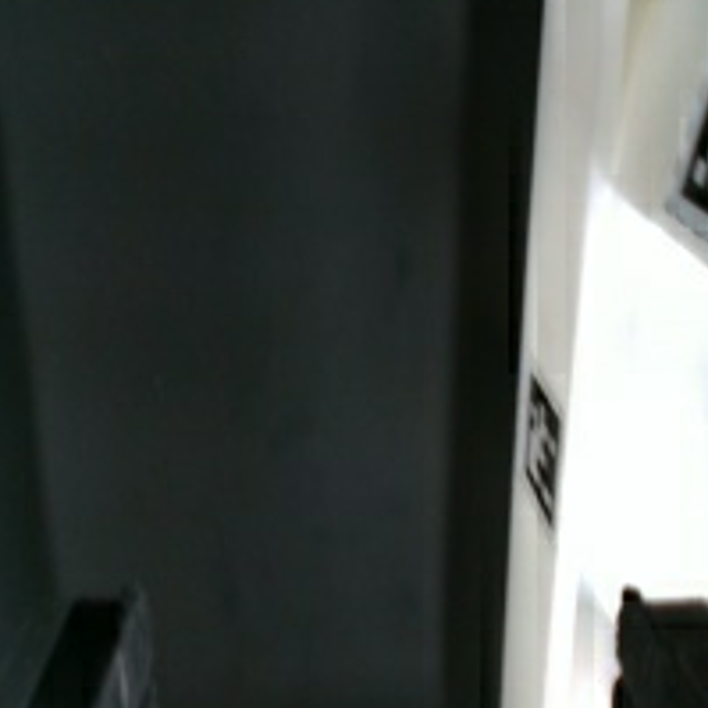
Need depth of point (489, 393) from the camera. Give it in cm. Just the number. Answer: 18.3
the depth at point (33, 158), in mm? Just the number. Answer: 155
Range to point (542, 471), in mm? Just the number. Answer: 175
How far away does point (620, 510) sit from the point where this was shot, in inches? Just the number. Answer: 7.7
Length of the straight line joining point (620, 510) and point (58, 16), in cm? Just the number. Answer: 19.3
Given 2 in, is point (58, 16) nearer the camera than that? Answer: no
